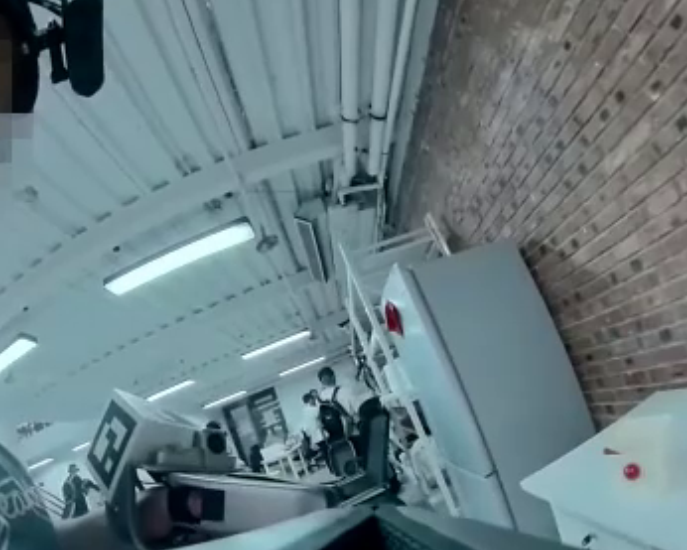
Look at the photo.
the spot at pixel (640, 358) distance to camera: 0.7 m.
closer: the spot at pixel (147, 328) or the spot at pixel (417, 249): The spot at pixel (417, 249).
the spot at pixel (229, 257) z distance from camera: 3.1 m.
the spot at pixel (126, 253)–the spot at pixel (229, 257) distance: 1.0 m.
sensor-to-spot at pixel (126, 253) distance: 2.4 m.
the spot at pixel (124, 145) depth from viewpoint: 1.6 m.
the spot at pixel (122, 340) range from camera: 3.4 m.
